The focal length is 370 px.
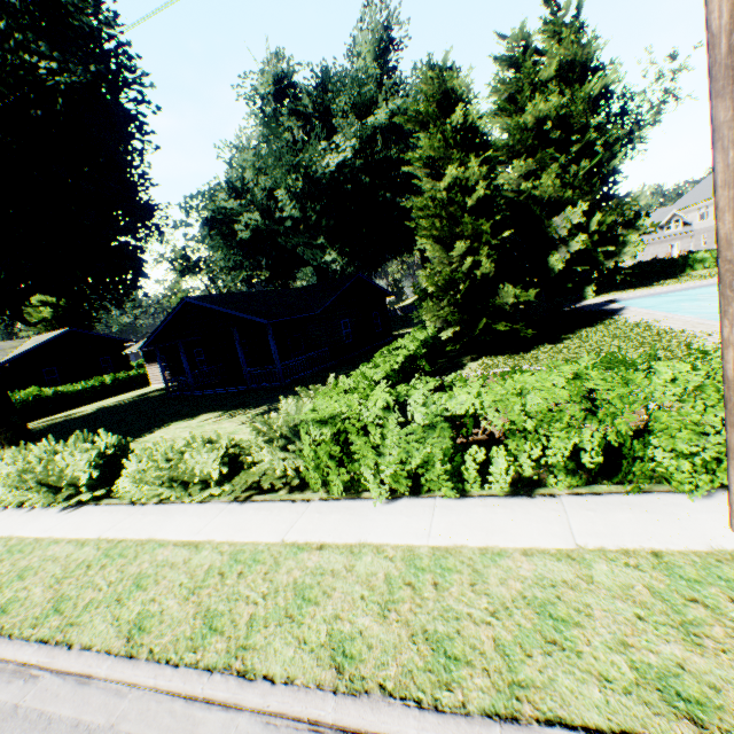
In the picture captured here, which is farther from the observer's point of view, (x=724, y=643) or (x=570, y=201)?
(x=570, y=201)

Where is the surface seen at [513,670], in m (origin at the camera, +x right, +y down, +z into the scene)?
(1.22, 2.53, 3.06)

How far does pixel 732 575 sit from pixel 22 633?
8121mm

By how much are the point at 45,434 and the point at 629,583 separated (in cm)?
2631

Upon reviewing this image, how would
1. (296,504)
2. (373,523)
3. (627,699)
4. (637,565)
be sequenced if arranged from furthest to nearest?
(296,504), (373,523), (637,565), (627,699)

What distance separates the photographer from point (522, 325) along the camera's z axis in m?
16.4

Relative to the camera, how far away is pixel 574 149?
30.6m

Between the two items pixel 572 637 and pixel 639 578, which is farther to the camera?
pixel 639 578

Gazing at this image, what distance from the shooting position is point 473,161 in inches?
531

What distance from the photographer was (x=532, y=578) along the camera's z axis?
394 centimetres

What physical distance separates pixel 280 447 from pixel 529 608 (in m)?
5.18

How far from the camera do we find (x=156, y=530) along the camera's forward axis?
21.9 ft

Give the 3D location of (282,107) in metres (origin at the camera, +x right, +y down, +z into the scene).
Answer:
(-7.63, -23.51, 33.22)

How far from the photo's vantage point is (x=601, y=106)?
30.9m

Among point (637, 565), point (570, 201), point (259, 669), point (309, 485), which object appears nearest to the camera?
point (259, 669)

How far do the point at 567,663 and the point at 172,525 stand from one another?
6.42m

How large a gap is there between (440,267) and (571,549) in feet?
44.8

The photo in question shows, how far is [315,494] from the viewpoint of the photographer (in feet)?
22.2

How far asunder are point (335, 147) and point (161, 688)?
108 ft

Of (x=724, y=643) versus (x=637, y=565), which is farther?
(x=637, y=565)

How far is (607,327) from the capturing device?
17.1 metres

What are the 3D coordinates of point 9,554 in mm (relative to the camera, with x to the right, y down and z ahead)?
(-6723, 3529, 6906)

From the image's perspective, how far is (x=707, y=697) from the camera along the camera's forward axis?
261 cm
